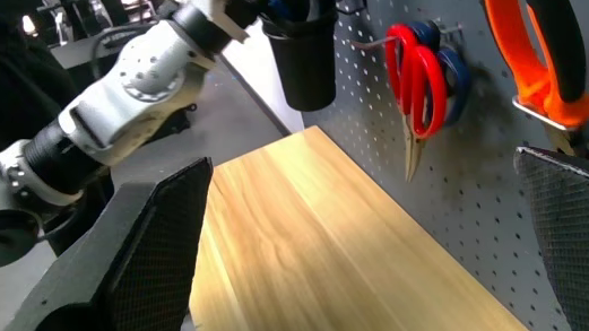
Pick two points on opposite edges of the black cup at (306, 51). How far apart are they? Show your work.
Actual size ≈ 6.2 cm
Opposite edges: (274, 51), (334, 51)
Size in pixels = 334 - 274 = 60 px
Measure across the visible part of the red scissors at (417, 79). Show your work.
Actual size ≈ 8.6 cm
Opposite edges: (398, 24), (435, 132)
Size in pixels = √((435 - 398)² + (132 - 24)²) = 114 px
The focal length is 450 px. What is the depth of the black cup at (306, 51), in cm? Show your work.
Depth = focal length × actual size / size in pixels = 450 × 6.2 / 60 = 46.5 cm
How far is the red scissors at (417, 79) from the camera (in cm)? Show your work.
Depth = focal length × actual size / size in pixels = 450 × 8.6 / 114 = 33.9 cm
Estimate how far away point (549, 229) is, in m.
0.091
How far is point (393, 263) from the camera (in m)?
0.516
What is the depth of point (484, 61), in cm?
33.1
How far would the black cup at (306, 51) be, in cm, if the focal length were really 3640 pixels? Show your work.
Depth = focal length × actual size / size in pixels = 3640 × 6.2 / 60 = 376.1 cm
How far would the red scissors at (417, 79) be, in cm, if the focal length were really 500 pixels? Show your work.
Depth = focal length × actual size / size in pixels = 500 × 8.6 / 114 = 37.7 cm
